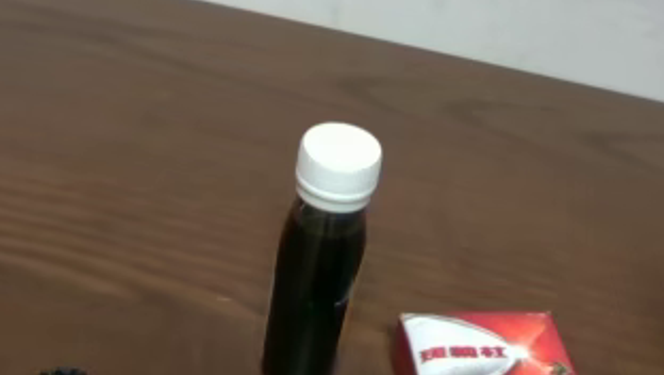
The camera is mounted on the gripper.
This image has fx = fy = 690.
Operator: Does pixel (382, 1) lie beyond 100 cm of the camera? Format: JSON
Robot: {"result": false}
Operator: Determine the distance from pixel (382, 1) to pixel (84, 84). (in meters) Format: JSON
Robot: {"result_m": 0.244}
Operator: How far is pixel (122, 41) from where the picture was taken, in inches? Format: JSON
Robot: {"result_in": 20.4}
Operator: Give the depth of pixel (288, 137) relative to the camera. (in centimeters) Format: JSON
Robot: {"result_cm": 45.4}
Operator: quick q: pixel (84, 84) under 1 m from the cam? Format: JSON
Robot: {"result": true}
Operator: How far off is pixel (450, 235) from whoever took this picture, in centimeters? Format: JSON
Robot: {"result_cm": 39.9}
